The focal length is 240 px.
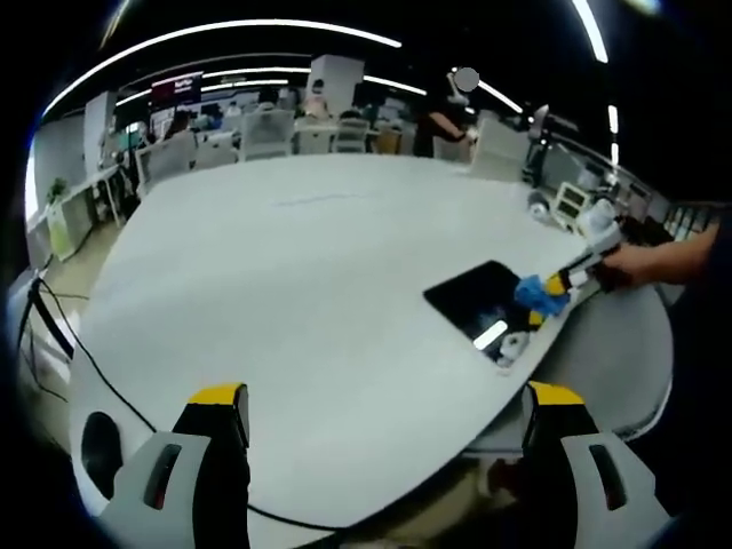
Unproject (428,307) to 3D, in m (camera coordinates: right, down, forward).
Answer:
(0.071, 0.038, 0.330)

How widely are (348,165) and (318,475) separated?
3.383ft

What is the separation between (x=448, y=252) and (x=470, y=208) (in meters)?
0.355

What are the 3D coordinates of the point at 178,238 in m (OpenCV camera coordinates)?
(-0.414, -0.086, 0.375)

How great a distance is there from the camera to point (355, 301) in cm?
32.0

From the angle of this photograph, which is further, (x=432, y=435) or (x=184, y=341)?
(x=184, y=341)

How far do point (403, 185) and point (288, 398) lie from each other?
762 millimetres

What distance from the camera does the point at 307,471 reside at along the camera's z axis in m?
0.149

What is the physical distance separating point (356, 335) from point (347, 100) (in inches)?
182.41

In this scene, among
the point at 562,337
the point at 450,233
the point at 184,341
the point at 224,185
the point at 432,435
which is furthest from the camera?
the point at 224,185

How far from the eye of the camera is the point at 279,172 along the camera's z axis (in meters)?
0.778

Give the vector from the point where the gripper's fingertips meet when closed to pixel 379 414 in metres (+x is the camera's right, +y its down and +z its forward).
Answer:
(0.004, 0.076, 0.079)

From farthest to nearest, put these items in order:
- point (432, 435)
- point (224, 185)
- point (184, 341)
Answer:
point (224, 185)
point (184, 341)
point (432, 435)

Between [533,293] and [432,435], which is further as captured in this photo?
[533,293]

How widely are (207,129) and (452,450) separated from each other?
4.731 meters

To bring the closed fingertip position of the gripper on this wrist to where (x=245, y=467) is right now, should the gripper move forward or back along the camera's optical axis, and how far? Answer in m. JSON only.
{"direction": "back", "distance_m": 0.066}

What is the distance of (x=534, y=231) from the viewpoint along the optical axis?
2.291 feet

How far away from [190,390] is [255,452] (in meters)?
0.097

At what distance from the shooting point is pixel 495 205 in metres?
0.838

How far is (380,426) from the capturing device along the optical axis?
0.637ft

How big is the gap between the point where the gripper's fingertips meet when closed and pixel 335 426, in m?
0.109

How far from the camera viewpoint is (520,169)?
1.418 m

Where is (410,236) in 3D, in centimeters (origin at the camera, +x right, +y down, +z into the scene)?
(6.7, -8.9, 48.9)

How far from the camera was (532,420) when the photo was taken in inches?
2.75

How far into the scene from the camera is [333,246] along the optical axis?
41.7 centimetres

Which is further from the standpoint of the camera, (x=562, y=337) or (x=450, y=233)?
(x=450, y=233)

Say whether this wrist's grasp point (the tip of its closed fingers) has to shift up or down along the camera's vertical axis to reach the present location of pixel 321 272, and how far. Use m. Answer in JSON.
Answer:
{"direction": "up", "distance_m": 0.061}
